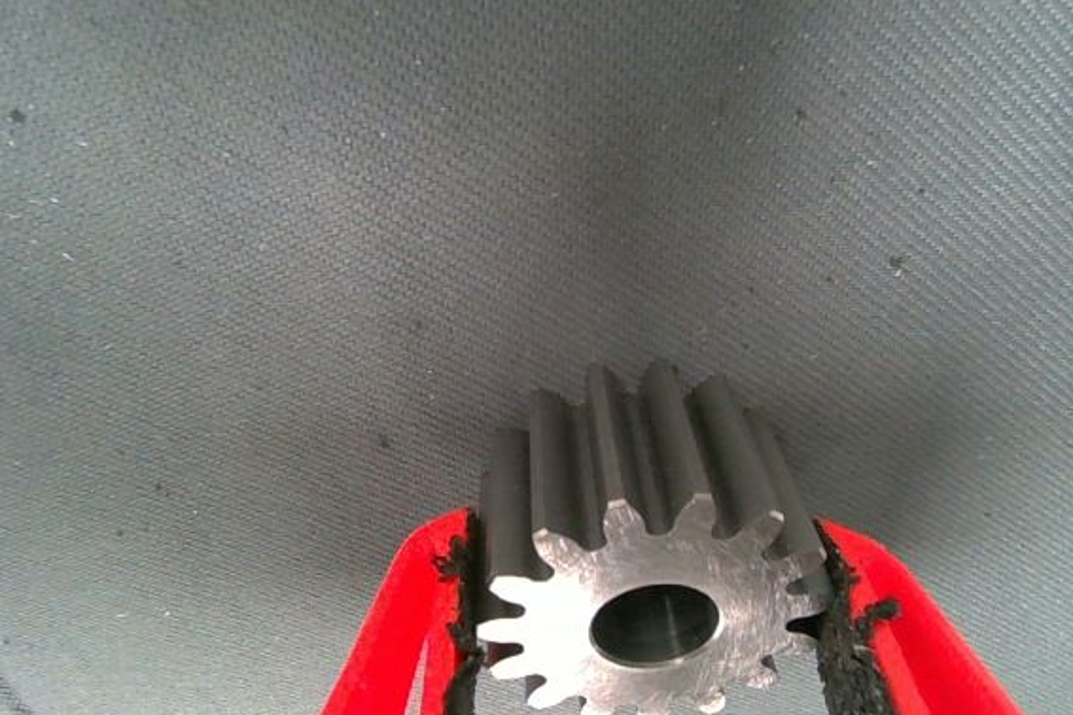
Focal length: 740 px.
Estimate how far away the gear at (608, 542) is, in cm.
8.1
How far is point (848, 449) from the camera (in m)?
0.10
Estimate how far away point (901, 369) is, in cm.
9.7
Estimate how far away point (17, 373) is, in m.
0.09
